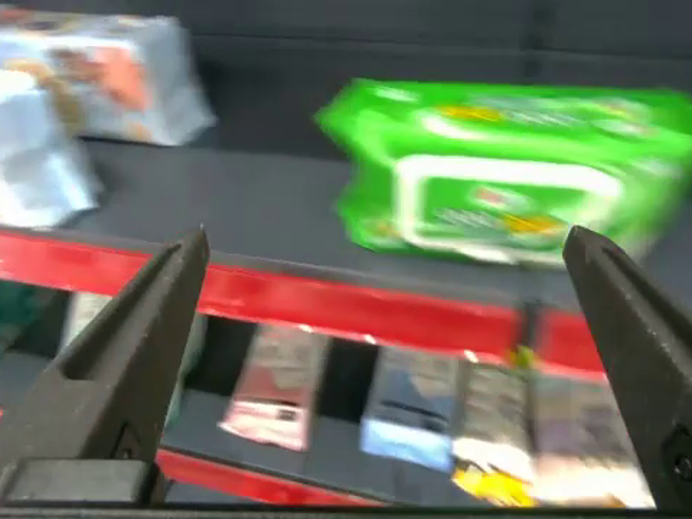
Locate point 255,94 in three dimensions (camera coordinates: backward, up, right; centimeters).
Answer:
(-54.7, 19.1, -10.4)

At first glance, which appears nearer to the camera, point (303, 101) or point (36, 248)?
point (36, 248)

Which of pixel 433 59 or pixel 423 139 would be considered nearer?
pixel 423 139

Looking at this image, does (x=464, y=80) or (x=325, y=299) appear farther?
(x=464, y=80)

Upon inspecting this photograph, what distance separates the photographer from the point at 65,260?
0.375 m

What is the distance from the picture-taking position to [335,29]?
515mm

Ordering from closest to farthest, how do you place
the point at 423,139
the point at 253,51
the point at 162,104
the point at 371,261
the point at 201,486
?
the point at 423,139 < the point at 371,261 < the point at 162,104 < the point at 253,51 < the point at 201,486

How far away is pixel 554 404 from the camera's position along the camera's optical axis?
26.59 inches

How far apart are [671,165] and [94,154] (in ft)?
1.564

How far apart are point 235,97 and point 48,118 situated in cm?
23.0

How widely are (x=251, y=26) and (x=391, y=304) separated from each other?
388 mm

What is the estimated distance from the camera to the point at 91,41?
40.3cm

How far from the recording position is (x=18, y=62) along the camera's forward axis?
0.431 m

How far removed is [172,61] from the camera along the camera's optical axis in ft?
1.438

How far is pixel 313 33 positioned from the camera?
1.717ft

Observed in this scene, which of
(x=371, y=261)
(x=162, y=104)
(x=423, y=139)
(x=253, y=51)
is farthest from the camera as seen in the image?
(x=253, y=51)

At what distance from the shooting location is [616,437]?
63.2 cm

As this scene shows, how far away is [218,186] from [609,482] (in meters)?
0.606

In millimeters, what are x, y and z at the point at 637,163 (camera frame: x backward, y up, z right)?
(-262, 54, 164)

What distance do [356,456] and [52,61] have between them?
601 millimetres

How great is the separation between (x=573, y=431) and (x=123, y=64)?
69.7 cm

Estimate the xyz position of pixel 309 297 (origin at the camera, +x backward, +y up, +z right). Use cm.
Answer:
(-33.7, -2.8, -2.6)

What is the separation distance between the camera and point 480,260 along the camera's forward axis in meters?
0.336
